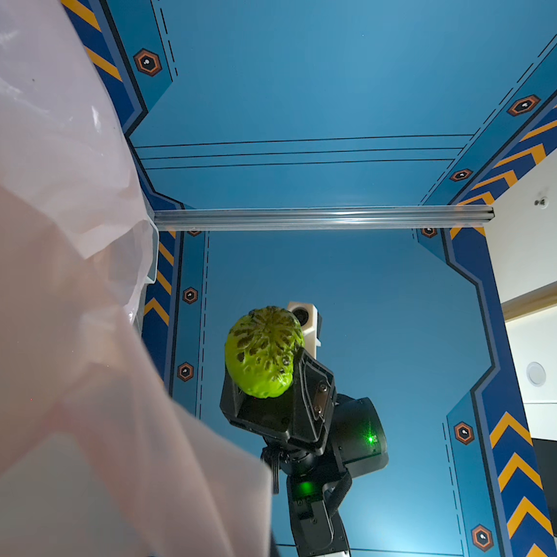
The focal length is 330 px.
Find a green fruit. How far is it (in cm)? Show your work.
Pixel: (264, 338)
Edges: (227, 339), (294, 361)
Size in pixels = √((294 − 227)² + (361 − 339)²) = 71 px
Physical size ≈ 5.7 cm
Depth = focal length × physical size / size in pixels = 330 × 5.7 / 71 = 26.5 cm
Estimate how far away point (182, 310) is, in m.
0.91
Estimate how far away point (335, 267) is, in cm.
91.4
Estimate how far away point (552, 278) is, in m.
1.87
